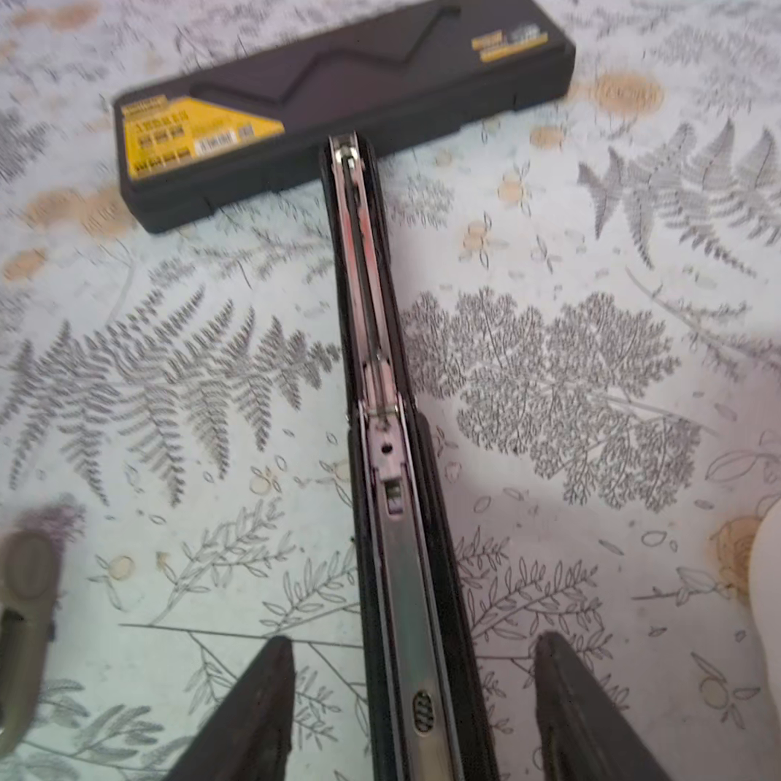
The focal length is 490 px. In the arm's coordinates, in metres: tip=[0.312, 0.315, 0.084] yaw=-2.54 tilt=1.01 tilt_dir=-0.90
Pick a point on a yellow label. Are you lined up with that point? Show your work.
Yellow label: at (499, 44)
Spot straight below the gripper: (428, 673)
Gap right in the image ≈ 0.045 m
Gap up in the image ≈ 0.281 m
Image right, in the arm's axes = (cos(yaw), sin(yaw)) = (cos(-2.54), sin(-2.54)) = (-0.824, -0.566)
Image up, in the arm's axes = (-sin(yaw), cos(yaw)) = (0.566, -0.824)
Move = gap right × image right + gap up × image up = 0.045 × (-0.824, -0.566) + 0.281 × (0.566, -0.824) = (0.122, -0.257) m
New position = tip + move = (0.312, 0.315) + (0.122, -0.257) = (0.434, 0.058) m
Length of the move = √(0.122² + (-0.257)²) = 0.284 m
Lined up (within 0.02 m)? 0.284 ≥ 0.02, so no
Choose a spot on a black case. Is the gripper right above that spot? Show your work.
Black case: at (397, 77)
Spot straight below the gripper: (428, 673)
Gap right in the image ≈ -0.010 m
Gap up in the image ≈ 0.261 m
Image right, in the arm's axes = (cos(yaw), sin(yaw)) = (cos(-2.54), sin(-2.54)) = (-0.824, -0.566)
Image up, in the arm's axes = (-sin(yaw), cos(yaw)) = (0.566, -0.824)
Move = gap right × image right + gap up × image up = -0.010 × (-0.824, -0.566) + 0.261 × (0.566, -0.824) = (0.156, -0.209) m
New position = tip + move = (0.312, 0.315) + (0.156, -0.209) = (0.468, 0.106) m
Length of the move = √(0.156² + (-0.209)²) = 0.261 m
Lined up (within 0.02 m)? 0.261 ≥ 0.02, so no
